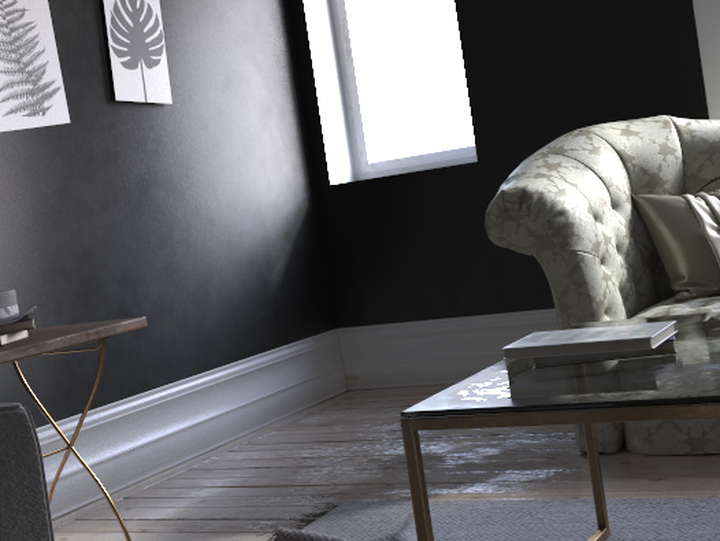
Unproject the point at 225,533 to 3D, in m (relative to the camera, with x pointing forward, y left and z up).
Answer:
(3.80, 0.42, -0.82)

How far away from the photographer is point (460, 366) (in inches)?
241

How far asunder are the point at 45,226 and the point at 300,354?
188 cm

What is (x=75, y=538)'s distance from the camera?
13.1ft

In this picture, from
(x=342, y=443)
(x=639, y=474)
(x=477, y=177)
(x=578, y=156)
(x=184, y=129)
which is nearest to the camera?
(x=639, y=474)

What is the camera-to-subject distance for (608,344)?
7.93ft

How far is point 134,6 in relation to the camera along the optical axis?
16.8 ft

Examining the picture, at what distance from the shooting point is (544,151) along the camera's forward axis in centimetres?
462

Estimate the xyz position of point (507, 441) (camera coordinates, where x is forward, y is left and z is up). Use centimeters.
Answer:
(460, -55, -64)

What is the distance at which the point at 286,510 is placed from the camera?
3991mm

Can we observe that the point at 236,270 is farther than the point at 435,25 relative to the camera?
No

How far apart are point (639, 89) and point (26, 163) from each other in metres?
2.81

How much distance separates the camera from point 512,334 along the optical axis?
19.7 ft

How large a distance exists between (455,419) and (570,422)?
0.69 ft

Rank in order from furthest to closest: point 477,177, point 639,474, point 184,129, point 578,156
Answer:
point 477,177 > point 184,129 > point 578,156 > point 639,474

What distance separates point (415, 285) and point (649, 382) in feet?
13.3

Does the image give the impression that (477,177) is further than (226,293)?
Yes

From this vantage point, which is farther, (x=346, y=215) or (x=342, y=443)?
(x=346, y=215)

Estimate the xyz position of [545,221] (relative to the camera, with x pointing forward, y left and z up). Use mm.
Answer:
(4157, -627, 168)

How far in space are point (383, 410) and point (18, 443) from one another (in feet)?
14.6

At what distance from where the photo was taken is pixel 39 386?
4.38m

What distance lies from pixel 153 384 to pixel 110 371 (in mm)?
288

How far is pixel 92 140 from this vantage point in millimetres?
4795
